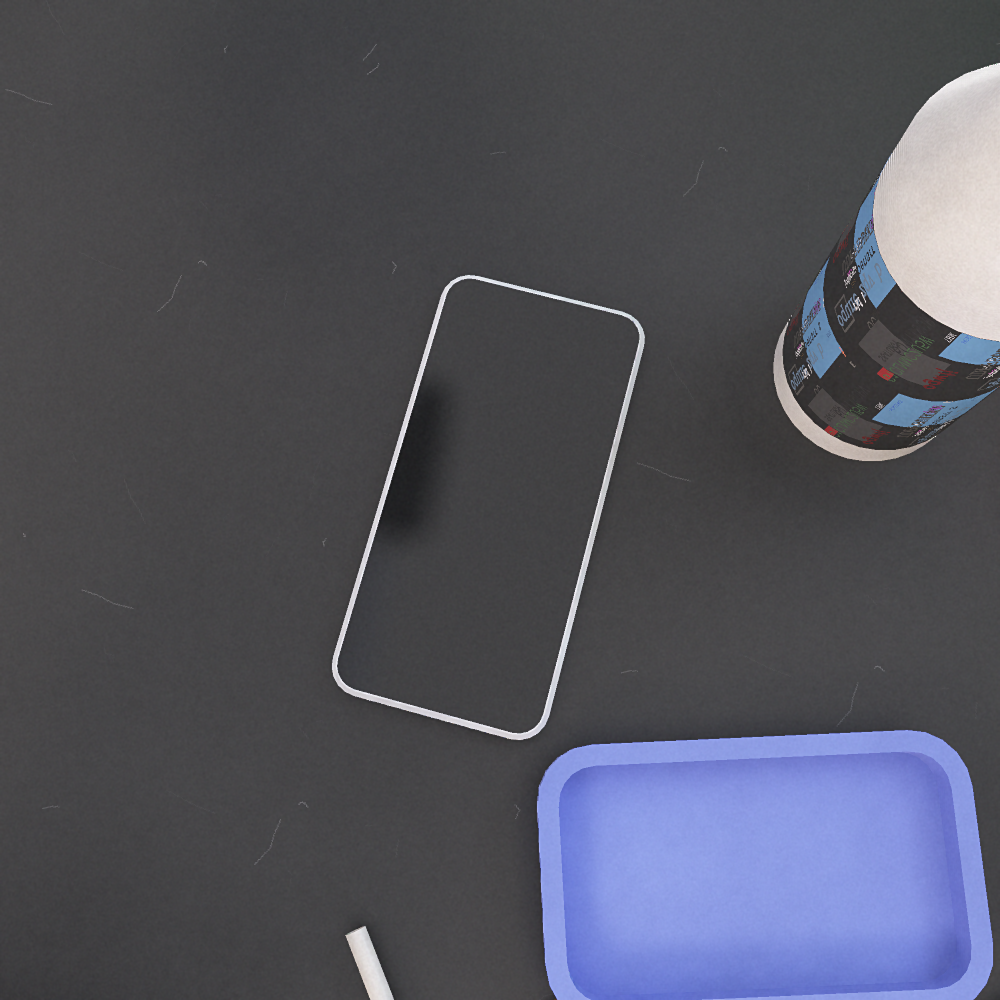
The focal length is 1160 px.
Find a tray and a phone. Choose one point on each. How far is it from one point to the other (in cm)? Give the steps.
Tray: pixel (763, 870), depth ≈ 36.9 cm
Phone: pixel (490, 508), depth ≈ 39.3 cm
Gap across the image ≈ 14.4 cm
Depth gap = 39.3 − 36.9 = 2.4 cm
Distance = √(gap across the image² + depth gap²) = √(14.4² + 2.4²) = 14.6 cm
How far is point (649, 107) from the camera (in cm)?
43.4
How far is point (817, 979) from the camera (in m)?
0.361
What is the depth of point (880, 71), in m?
0.436
